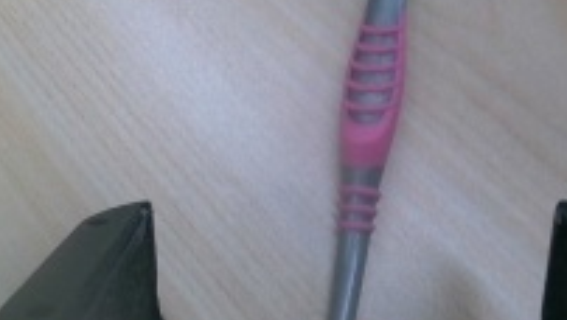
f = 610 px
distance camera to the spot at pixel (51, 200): 13.7 cm
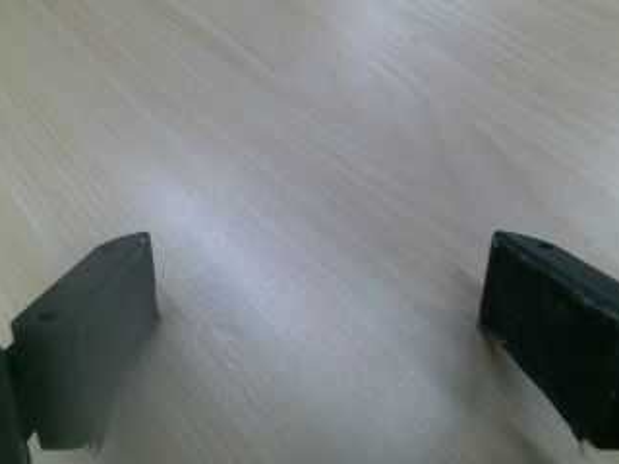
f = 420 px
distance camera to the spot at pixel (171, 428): 8.9 cm
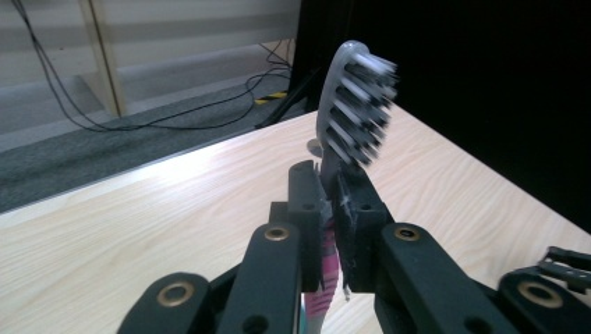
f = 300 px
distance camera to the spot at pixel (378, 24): 115.8 cm
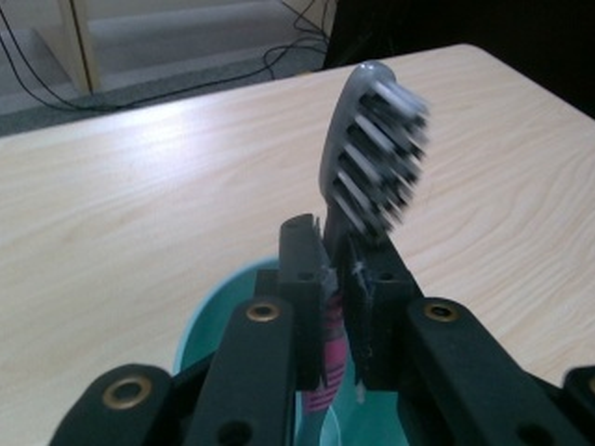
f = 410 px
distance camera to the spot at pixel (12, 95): 123.1 cm
